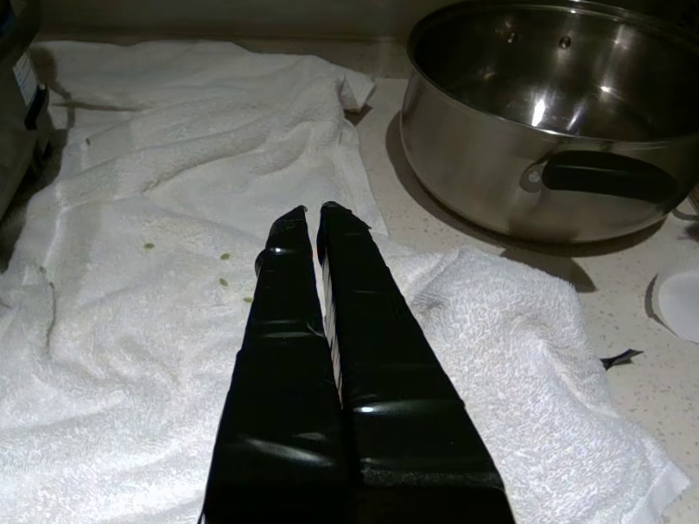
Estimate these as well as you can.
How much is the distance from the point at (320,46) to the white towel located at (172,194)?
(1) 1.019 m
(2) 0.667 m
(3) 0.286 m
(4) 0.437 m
3
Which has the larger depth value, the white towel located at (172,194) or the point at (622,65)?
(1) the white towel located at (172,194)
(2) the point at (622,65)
2
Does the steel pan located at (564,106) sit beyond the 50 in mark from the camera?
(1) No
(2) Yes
1
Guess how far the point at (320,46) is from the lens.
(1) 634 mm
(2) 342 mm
1
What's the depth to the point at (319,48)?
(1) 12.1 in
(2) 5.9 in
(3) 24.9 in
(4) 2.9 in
3
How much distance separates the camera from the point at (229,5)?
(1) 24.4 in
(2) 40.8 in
1
